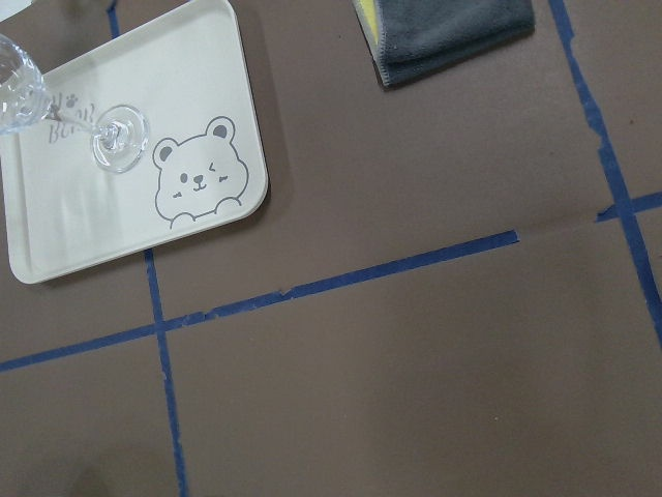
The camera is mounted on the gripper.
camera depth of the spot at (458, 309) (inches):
14.2
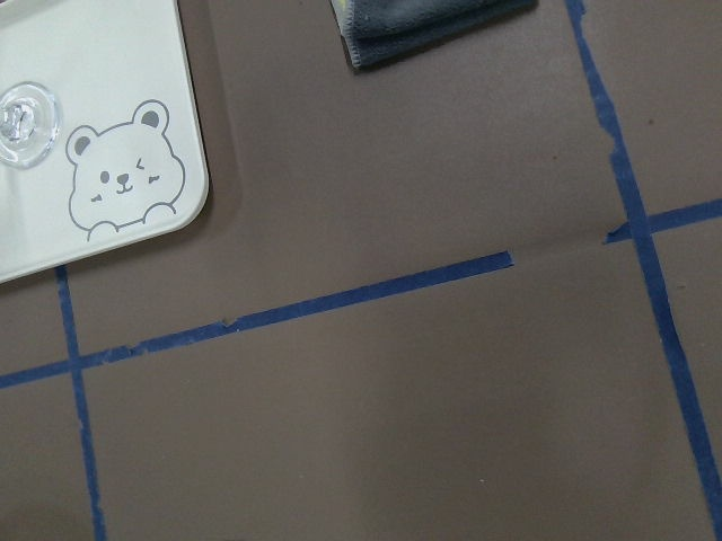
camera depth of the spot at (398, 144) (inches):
13.3
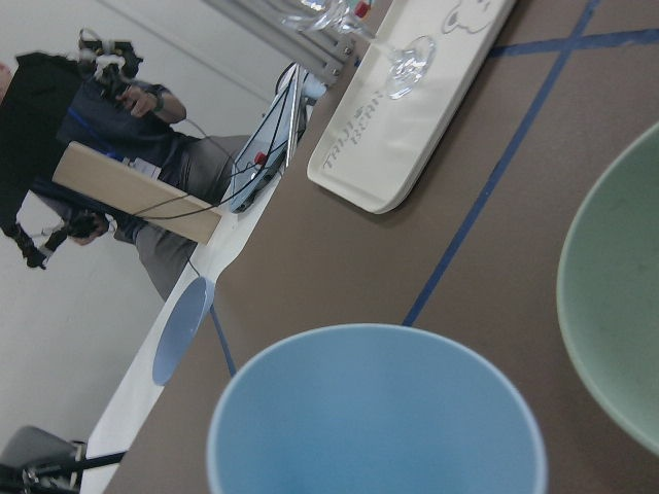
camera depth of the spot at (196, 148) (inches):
62.2
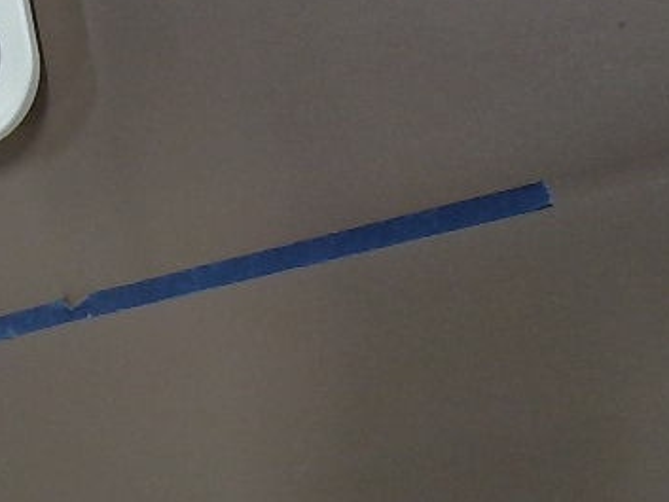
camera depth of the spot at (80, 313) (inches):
14.0
